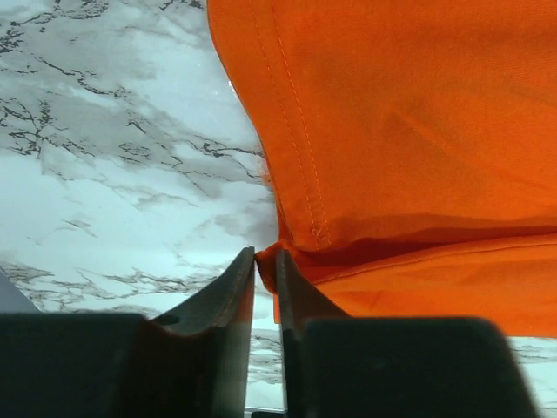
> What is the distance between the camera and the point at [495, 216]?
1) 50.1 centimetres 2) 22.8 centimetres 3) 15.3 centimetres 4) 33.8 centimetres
3) 15.3 centimetres
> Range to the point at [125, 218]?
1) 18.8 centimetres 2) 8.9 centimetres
1) 18.8 centimetres
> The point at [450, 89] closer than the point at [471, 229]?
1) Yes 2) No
1) Yes
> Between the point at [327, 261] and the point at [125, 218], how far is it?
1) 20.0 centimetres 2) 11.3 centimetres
2) 11.3 centimetres
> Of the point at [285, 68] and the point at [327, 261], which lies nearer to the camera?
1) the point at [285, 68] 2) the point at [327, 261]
1) the point at [285, 68]
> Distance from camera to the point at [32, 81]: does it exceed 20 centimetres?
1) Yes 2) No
2) No
